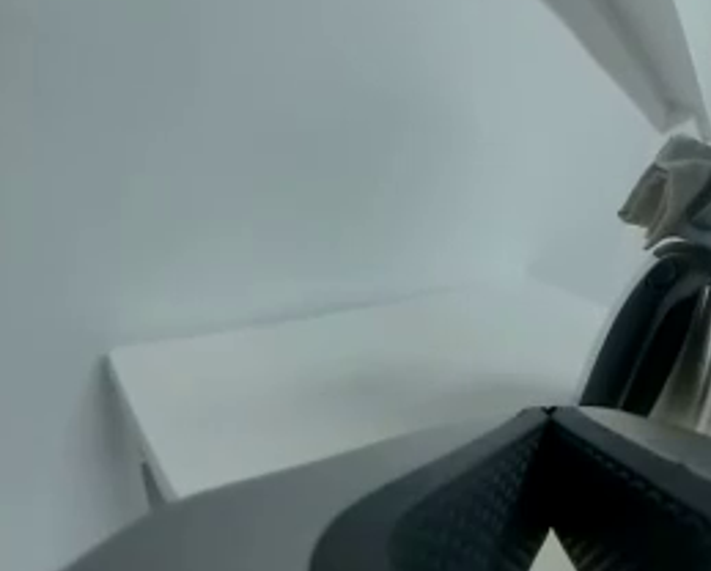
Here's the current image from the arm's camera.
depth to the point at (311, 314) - 55.3 cm.
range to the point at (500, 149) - 64.8 cm.
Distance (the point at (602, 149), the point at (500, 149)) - 49.4 cm.
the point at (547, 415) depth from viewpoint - 9.9 cm.
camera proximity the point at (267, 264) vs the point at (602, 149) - The point at (267, 264).
